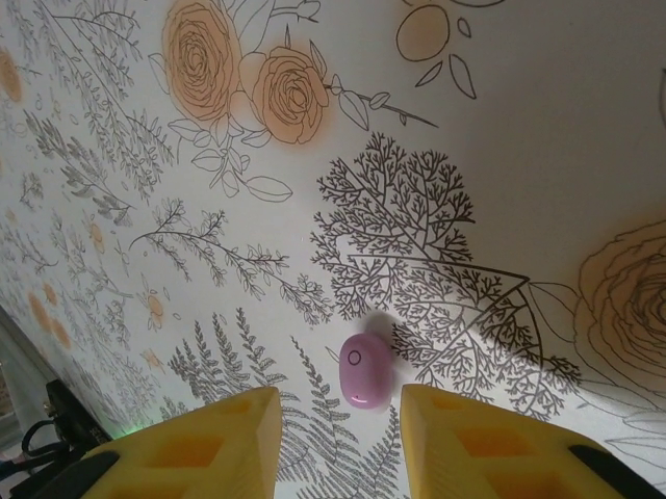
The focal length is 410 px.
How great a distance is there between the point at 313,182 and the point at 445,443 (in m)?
0.080

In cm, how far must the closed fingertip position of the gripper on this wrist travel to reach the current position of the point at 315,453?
8.8

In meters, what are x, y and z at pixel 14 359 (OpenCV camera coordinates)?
(-0.396, 0.135, 0.494)

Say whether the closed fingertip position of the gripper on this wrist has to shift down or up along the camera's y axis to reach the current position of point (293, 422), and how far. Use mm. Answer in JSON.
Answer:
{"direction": "down", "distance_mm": 36}

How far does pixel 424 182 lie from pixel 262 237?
0.065 m

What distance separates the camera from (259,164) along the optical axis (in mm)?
132

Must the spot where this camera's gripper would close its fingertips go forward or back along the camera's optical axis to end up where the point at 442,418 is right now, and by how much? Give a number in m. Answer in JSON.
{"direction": "back", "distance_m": 0.021}

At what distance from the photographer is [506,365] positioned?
0.336ft

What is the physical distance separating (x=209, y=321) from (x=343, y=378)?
87mm

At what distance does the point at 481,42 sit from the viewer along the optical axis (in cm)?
8.3

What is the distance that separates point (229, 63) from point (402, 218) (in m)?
0.074

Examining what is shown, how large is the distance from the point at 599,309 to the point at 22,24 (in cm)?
27.2

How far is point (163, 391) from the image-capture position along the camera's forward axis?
0.792ft

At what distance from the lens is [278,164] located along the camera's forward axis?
12.7 cm

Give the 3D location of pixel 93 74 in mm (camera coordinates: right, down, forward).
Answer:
(-107, -77, 176)

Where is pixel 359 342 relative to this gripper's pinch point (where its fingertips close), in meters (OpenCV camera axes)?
(0.006, -0.008, 0.026)

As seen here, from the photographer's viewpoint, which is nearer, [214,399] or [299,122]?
[299,122]

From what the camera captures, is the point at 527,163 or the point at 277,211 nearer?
the point at 527,163

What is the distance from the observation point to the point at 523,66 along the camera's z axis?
0.079 meters

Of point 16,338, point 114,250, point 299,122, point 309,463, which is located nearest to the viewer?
point 299,122

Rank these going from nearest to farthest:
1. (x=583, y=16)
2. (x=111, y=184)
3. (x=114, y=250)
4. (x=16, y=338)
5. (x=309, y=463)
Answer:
1. (x=583, y=16)
2. (x=309, y=463)
3. (x=111, y=184)
4. (x=114, y=250)
5. (x=16, y=338)

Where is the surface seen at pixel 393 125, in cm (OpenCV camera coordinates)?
(1.4, -3.1, 10.0)

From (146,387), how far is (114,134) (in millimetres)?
160

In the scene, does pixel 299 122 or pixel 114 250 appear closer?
pixel 299 122

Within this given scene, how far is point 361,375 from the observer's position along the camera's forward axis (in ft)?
0.377

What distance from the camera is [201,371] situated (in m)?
0.204

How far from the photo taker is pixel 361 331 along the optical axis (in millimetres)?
129
